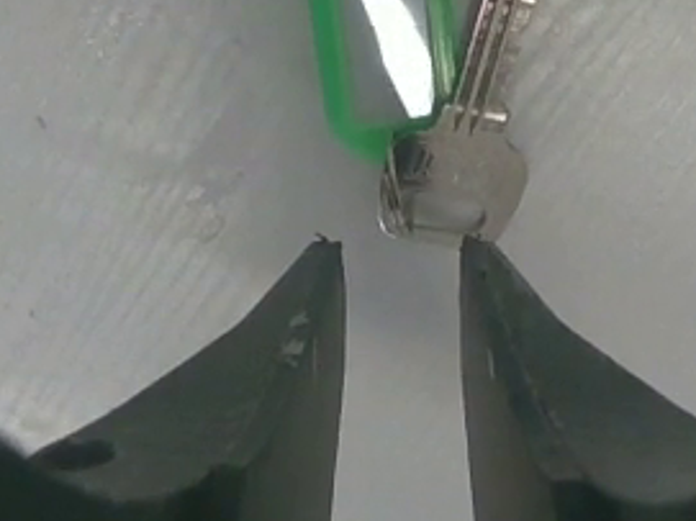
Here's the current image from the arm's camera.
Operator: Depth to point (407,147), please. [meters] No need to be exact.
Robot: 0.16
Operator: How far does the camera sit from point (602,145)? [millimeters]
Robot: 167
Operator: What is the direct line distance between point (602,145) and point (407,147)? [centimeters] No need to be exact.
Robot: 3
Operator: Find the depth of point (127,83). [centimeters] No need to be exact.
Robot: 16
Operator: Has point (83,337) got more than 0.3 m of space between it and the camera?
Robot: no
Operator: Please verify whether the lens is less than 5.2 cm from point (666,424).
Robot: no
